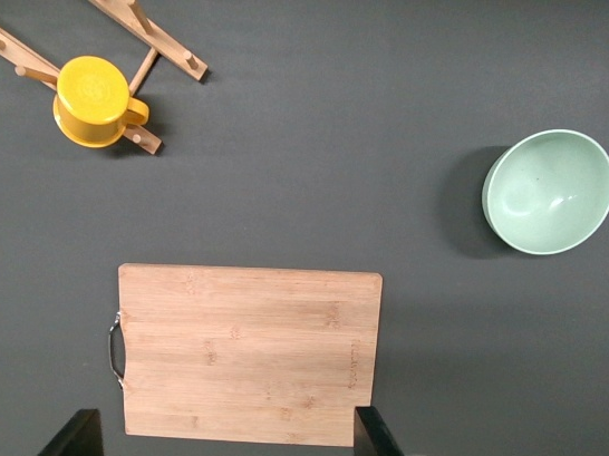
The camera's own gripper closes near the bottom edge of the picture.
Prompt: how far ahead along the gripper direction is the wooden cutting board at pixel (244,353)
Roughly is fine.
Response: 0.39 m

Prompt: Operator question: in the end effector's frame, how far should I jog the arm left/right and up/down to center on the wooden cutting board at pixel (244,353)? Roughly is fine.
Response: 0.01 m left; 0.08 m down

